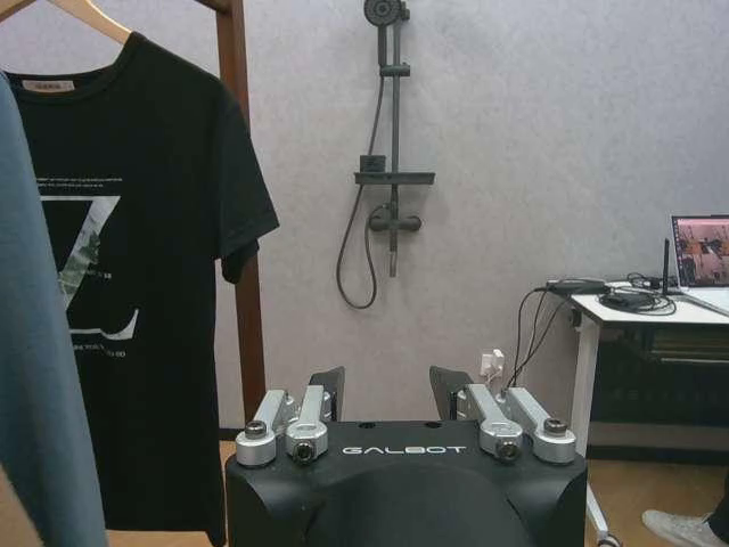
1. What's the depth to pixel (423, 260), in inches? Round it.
Around 63 inches.
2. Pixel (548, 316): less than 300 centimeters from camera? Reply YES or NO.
YES
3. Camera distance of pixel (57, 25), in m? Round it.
Depth: 1.53 meters.
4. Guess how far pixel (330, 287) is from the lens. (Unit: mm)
Maybe 1681 millimeters.
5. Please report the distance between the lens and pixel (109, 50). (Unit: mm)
1524 millimeters from the camera.
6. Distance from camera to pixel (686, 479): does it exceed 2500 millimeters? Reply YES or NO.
NO
